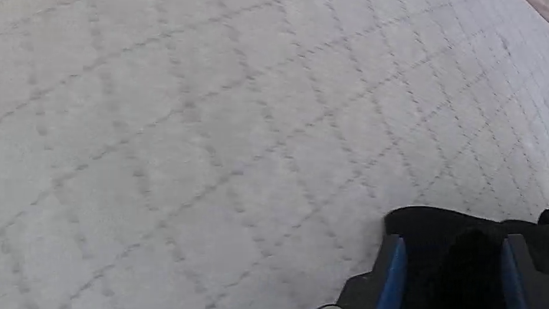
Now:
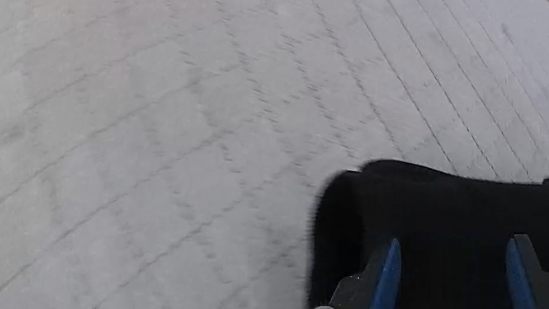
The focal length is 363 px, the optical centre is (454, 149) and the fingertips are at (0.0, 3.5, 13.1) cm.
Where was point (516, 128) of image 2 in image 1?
[515, 152]
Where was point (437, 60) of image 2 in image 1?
[448, 77]
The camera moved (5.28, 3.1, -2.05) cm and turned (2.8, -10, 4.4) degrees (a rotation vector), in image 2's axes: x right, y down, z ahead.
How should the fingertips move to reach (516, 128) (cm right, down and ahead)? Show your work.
In image 1: (515, 152)
Lens distortion: small
Corrected for the turn = (515, 152) rotated by (-2.8, 10, -4.4) degrees = (584, 163)
Shift in x = 584 - 516 = 68 px
Pixels from centre = 584 - 454 = 130 px
Depth = (focal length * move right - pixels from centre * move ahead) / shift = (363 * 5.28 - 130 * (-2.05)) / 68 = (1916.64 - (-266.5)) / 68 = 2183.14 / 68 = 32.1 cm
Right of the camera = (x - centre x) * depth / focal length = (516 - 454) * 32.1 / 363 = 5.5 cm
Down from the camera = (y - centre y) * depth / focal length = (128 - 149) * 32.1 / 363 = -1.9 cm
From the fingertips = (right, down, depth) - fingertips = (5.5, -1.9, 32.1) - (0.0, 3.5, 13.1) = (5.5, -5.4, 19.0) cm
Between the fingers? no
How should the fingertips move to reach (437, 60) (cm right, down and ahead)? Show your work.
In image 1: (448, 77)
Lens distortion: small
Corrected for the turn = (448, 77) rotated by (-2.8, 10, -4.4) degrees = (507, 93)
Shift in x = 507 - 437 = 70 px
Pixels from centre = 507 - 454 = 53 px
Depth = (focal length * move right - pixels from centre * move ahead) / shift = (363 * 5.28 - 53 * (-2.05)) / 70 = (1916.64 - (-108.65)) / 70 = 2025.29 / 70 = 28.9 cm
Right of the camera: about -1.3 cm
Down from the camera: about -7.3 cm
From the fingertips = (right, down, depth) - fingertips = (-1.3, -7.3, 28.9) - (0.0, 3.5, 13.1) = (-1.3, -10.8, 15.8) cm
Between the fingers? no
